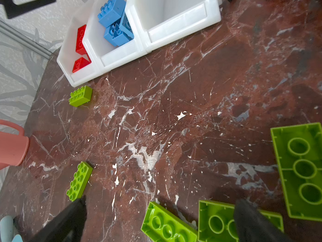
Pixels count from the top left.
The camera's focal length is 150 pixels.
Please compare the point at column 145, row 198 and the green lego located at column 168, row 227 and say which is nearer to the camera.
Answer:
The green lego located at column 168, row 227.
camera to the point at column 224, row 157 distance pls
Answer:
Roughly 17.4cm.
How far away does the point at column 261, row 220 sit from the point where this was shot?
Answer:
Roughly 7.4cm.
